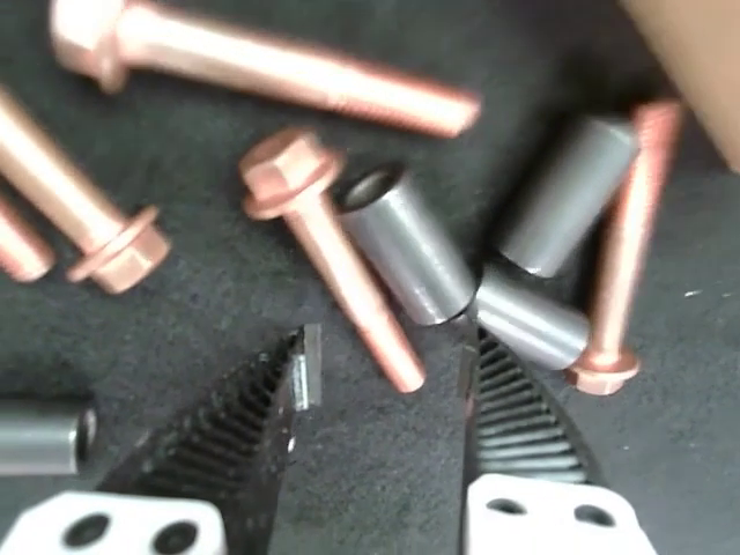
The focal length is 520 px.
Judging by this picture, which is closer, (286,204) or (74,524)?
(74,524)

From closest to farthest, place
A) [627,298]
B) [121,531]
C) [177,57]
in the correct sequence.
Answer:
[121,531], [177,57], [627,298]

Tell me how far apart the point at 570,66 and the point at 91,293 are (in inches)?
5.16

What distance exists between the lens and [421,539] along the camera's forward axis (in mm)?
183

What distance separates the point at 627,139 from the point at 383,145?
2.19 inches

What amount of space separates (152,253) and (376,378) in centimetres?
7.2

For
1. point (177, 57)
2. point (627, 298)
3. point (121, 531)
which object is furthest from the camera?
point (627, 298)

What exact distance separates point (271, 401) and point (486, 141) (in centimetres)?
7.9

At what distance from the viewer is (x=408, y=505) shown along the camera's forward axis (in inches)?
7.00

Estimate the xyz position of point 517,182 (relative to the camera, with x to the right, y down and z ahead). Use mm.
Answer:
(40, -22, 135)

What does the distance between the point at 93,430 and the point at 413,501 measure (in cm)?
10.3

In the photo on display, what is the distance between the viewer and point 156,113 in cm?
12.0

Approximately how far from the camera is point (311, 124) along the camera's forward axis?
12.4 centimetres

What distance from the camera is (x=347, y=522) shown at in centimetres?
17.9

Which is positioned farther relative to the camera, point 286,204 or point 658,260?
point 658,260

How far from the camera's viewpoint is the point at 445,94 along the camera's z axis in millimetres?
119

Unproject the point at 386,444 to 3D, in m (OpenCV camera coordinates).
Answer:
(0.009, 0.055, 0.167)

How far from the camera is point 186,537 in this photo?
72mm

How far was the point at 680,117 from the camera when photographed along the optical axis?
12.9 centimetres

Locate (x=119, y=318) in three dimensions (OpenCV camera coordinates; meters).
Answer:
(-0.064, 0.013, 0.141)

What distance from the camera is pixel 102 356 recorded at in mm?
146

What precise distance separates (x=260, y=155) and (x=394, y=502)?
0.124 m

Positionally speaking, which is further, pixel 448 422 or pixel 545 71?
pixel 448 422
